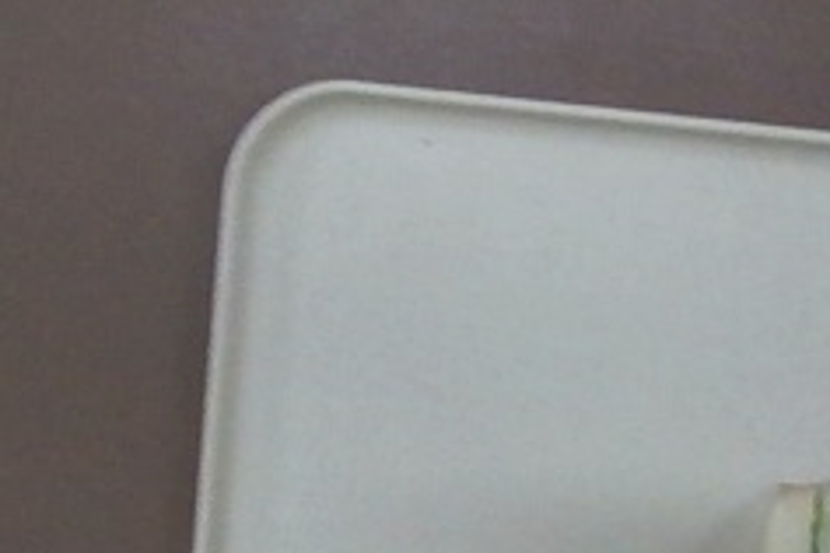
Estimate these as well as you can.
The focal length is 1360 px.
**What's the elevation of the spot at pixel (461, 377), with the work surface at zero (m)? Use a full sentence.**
Relative to the work surface, the height of the spot at pixel (461, 377) is 0.000 m.

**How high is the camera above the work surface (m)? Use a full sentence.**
The camera is 0.390 m above the work surface.

